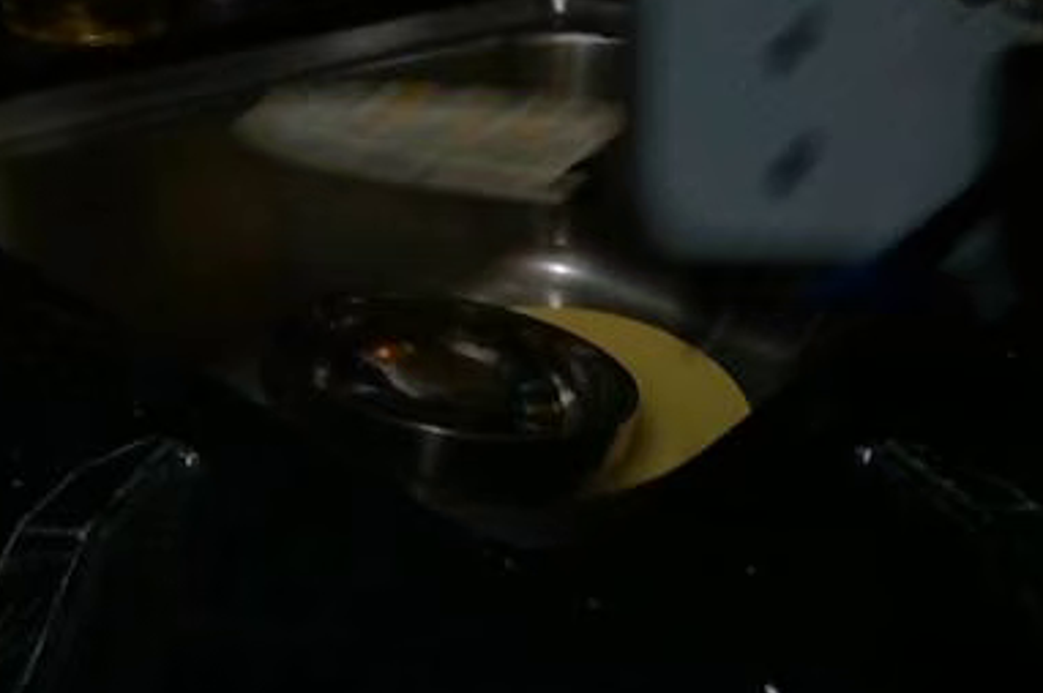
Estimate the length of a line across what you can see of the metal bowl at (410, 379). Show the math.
Actual size ~ 16.5 cm
Edge pixels: (281, 327), (608, 458)
Apparent size = sqrt((608 - 281)**2 + (458 - 327)**2) = 352 px
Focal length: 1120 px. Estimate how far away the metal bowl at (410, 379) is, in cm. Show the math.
Distance = focal length * actual size / apparent size = 1120 * 16.5 / 352 = 52.5 cm
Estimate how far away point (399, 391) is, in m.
0.509
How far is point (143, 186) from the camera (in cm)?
55.5
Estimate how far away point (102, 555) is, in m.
0.086
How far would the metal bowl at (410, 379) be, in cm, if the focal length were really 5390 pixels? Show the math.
Distance = focal length * actual size / apparent size = 5390 * 16.5 / 352 = 252.7 cm
